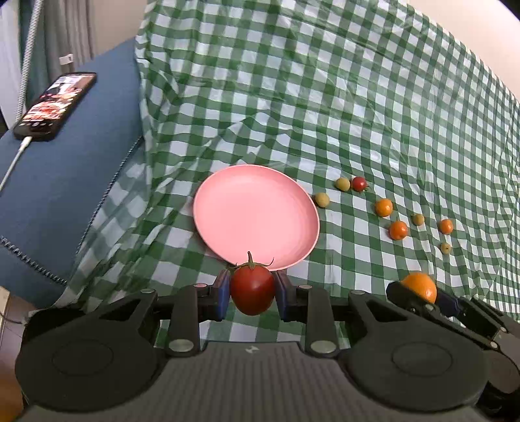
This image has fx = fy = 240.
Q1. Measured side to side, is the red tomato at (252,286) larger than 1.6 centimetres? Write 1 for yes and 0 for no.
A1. 1

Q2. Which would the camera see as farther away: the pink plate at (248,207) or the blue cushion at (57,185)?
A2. The pink plate.

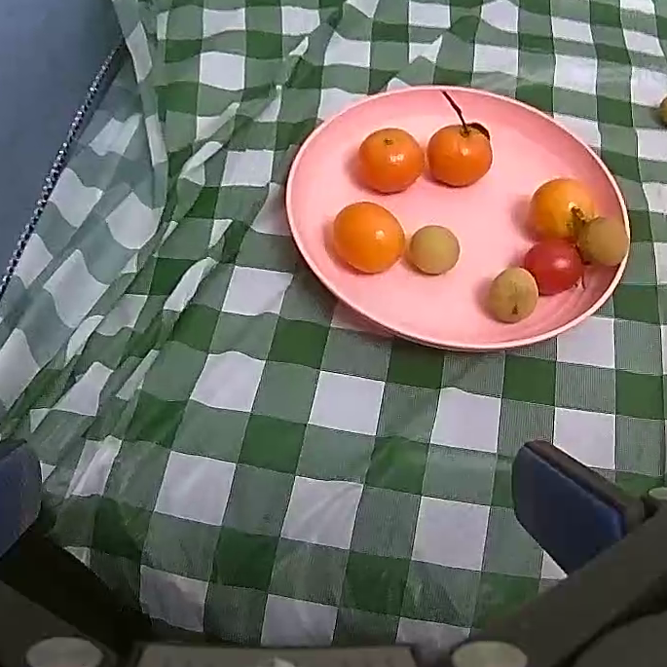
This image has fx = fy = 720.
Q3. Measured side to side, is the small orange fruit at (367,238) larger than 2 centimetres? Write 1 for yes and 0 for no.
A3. 1

